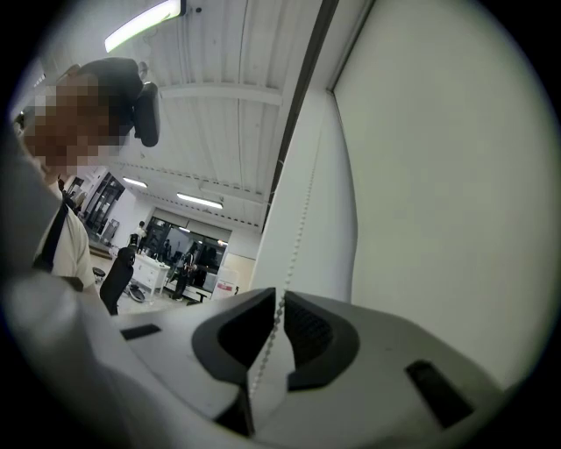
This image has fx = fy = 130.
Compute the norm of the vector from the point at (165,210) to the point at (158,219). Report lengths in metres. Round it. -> Best guess: 0.4 meters.
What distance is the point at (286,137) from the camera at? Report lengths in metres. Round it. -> It's roughly 1.2 meters from the lens.
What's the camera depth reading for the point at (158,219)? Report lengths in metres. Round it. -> About 3.7 meters from the camera.
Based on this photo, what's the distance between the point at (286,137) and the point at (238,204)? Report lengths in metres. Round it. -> Just about 2.2 meters.
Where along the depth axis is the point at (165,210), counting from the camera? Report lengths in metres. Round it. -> 3.8 meters or so.
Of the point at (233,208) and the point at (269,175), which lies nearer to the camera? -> The point at (269,175).
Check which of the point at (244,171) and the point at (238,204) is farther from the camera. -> The point at (238,204) sits farther back.
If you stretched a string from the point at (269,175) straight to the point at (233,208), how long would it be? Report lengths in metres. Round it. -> Just about 1.8 meters.
